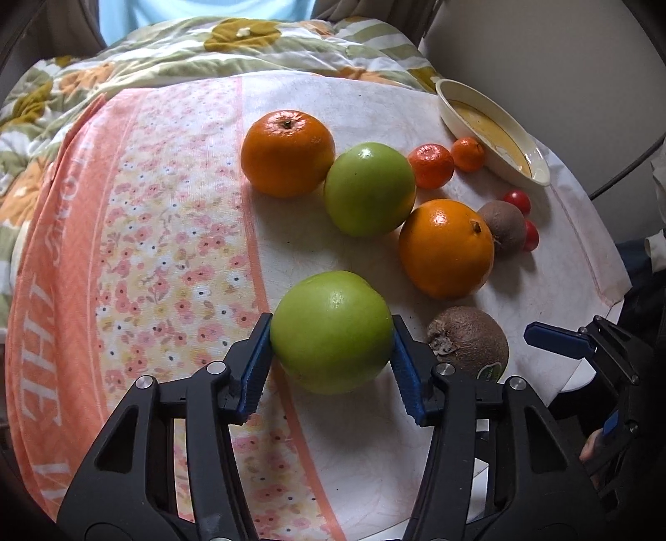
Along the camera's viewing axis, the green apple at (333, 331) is 8.4 cm out.
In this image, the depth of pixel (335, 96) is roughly 23.1 cm.
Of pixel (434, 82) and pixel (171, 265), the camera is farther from pixel (434, 82).
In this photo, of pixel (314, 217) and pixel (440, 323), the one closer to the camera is pixel (440, 323).
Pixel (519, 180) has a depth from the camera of 21.7 cm.
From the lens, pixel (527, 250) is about 19.2 cm away.
